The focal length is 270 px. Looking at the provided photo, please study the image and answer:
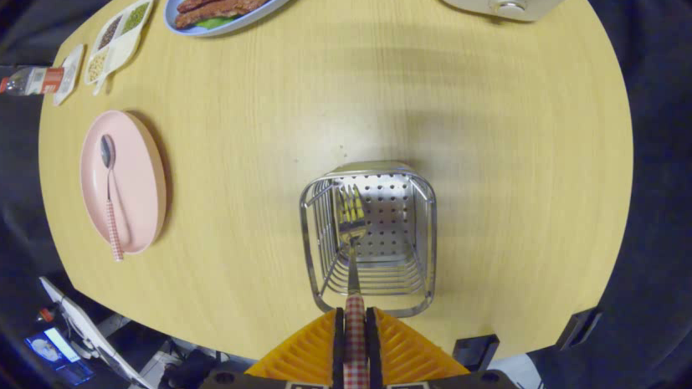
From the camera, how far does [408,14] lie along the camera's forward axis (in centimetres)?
20.1

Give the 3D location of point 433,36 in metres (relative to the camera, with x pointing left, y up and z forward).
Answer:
(-0.082, 0.174, 0.204)

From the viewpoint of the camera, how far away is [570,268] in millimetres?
233

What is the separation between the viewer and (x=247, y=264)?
285 millimetres

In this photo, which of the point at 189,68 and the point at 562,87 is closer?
the point at 562,87

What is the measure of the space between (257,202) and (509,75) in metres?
0.294

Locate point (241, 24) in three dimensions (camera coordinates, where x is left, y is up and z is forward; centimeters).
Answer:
(10.9, 19.7, 20.4)

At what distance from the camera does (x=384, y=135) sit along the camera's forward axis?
9.24 inches

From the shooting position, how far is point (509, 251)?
0.786 ft

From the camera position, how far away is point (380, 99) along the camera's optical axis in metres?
0.228

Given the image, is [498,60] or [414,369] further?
[498,60]

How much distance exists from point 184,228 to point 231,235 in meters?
0.071

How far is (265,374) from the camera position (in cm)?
7.3

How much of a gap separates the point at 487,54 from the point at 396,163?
6.26 inches

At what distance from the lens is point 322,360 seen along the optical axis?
0.281ft

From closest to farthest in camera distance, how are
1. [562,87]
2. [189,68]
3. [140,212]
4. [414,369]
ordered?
[414,369] → [562,87] → [189,68] → [140,212]

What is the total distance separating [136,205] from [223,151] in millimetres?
178

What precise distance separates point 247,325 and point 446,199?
0.307m

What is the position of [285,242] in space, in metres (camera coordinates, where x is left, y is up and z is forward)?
(0.063, -0.056, 0.271)

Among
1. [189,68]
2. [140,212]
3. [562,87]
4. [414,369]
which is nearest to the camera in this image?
[414,369]

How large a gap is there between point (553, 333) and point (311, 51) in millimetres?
524

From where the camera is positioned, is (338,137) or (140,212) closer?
(338,137)

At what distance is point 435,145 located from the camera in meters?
0.230
